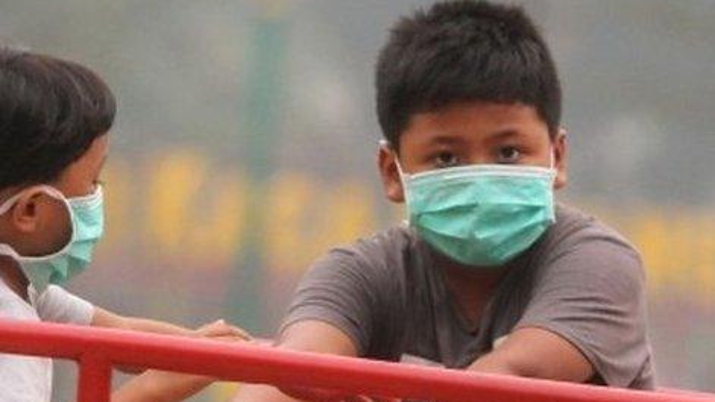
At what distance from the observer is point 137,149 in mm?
43299

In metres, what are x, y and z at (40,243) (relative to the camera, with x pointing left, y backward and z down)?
(0.32, -5.76, 0.04)

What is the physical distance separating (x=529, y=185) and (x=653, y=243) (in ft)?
127

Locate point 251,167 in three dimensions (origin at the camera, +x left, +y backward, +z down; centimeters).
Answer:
(79, -4209, -25)

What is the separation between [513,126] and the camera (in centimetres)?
626

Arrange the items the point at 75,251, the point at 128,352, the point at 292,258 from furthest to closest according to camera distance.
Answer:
the point at 292,258, the point at 75,251, the point at 128,352

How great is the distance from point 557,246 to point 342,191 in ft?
120

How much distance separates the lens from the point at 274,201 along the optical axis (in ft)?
135

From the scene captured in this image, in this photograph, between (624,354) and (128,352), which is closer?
(128,352)

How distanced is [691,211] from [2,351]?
4126cm

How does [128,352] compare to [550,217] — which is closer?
[128,352]

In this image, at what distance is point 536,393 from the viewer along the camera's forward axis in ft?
15.3

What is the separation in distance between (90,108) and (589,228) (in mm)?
822

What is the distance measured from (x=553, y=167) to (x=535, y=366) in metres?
0.54

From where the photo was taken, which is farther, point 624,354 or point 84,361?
point 624,354

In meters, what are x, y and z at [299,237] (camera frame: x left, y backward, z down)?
(0.41, -40.56, 0.26)

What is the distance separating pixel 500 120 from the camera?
6.28 meters

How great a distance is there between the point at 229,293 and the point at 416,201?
109ft

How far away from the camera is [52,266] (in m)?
5.78

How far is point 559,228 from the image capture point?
6380 millimetres

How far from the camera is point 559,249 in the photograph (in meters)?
6.30

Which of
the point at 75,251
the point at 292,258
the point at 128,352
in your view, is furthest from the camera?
the point at 292,258

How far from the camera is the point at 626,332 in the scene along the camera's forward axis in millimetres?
6052
